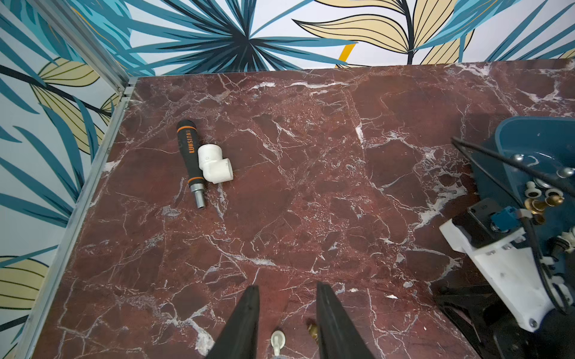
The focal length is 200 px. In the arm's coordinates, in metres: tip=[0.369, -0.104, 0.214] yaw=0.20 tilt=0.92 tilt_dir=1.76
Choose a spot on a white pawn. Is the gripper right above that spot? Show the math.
White pawn: pixel (276, 338)
Spot straight below the gripper: (286, 286)
Offset right in the image ≈ -0.012 m
Offset up in the image ≈ -0.052 m
Image right, in the arm's axes = (cos(yaw), sin(yaw)) = (cos(0.20), sin(0.20)) = (0.980, 0.199)
Image up, in the arm's axes = (-sin(yaw), cos(yaw)) = (-0.199, 0.980)
Move = offset right × image right + offset up × image up = -0.012 × (0.980, 0.199) + (-0.052) × (-0.199, 0.980) = (-0.001, -0.053) m
Target = tip + move = (0.369, -0.104) + (-0.001, -0.053) = (0.368, -0.157) m
Length of the move = √((-0.001)² + (-0.053)²) = 0.053 m
Lined up (within 0.02 m)? 0.053 ≥ 0.02, so no
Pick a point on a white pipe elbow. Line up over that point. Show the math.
White pipe elbow: pixel (216, 166)
Spot straight below the gripper: (286, 286)
Offset right in the image ≈ -0.110 m
Offset up in the image ≈ 0.158 m
Image right, in the arm's axes = (cos(yaw), sin(yaw)) = (cos(0.20), sin(0.20)) = (0.980, 0.199)
Image up, in the arm's axes = (-sin(yaw), cos(yaw)) = (-0.199, 0.980)
Move = offset right × image right + offset up × image up = -0.110 × (0.980, 0.199) + 0.158 × (-0.199, 0.980) = (-0.139, 0.133) m
Target = tip + move = (0.369, -0.104) + (-0.139, 0.133) = (0.230, 0.029) m
Length of the move = √((-0.139)² + 0.133²) = 0.192 m
Lined up already (within 0.02 m)? 0.192 ≥ 0.02, so no
